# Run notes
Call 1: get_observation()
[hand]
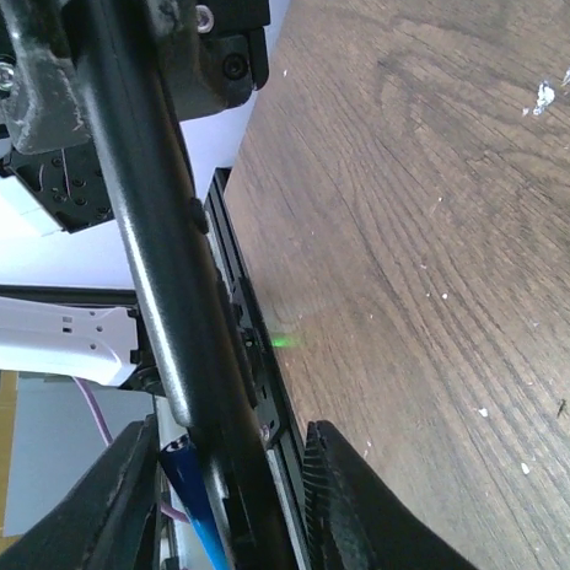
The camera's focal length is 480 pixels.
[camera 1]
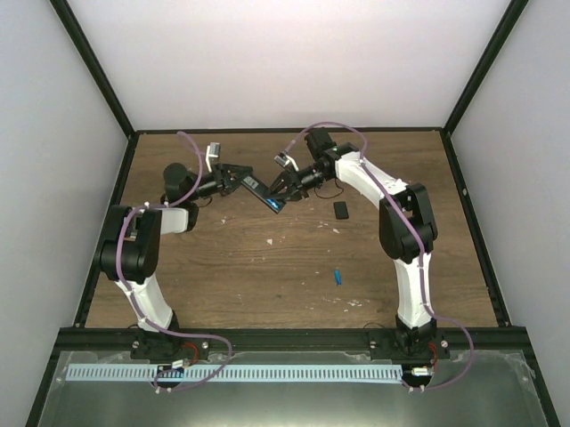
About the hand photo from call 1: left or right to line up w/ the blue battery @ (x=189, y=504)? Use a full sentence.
To grasp the blue battery @ (x=189, y=504), the jaws have to slide left.
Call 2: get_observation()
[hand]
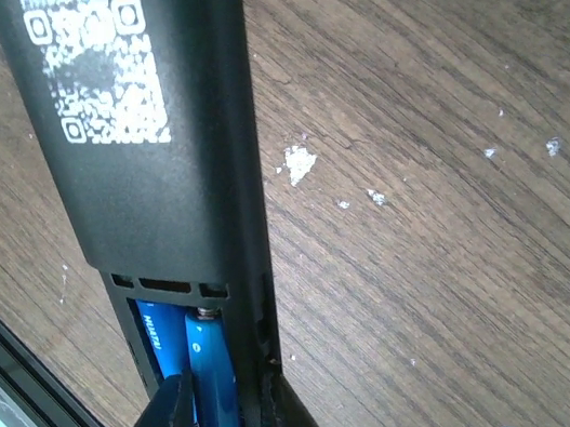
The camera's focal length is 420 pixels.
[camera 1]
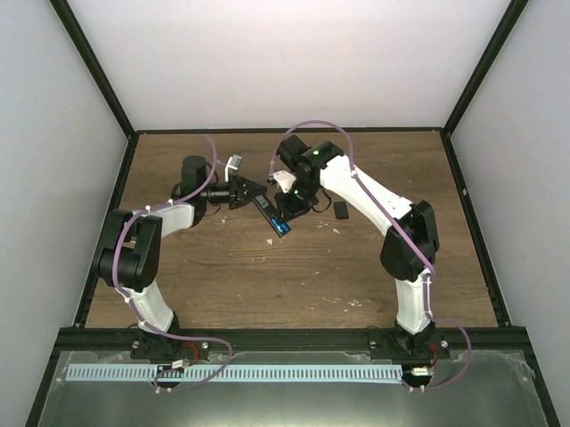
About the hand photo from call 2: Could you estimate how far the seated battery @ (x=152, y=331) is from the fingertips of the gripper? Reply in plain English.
Straight-line range from the fingertips to the seated battery @ (x=152, y=331): 2.6 cm.
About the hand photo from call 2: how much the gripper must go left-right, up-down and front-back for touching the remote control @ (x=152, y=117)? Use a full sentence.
Expressed in the hand's own frame, the displacement to the remote control @ (x=152, y=117) is 1.3 cm left, 6.3 cm up and 1.0 cm back.
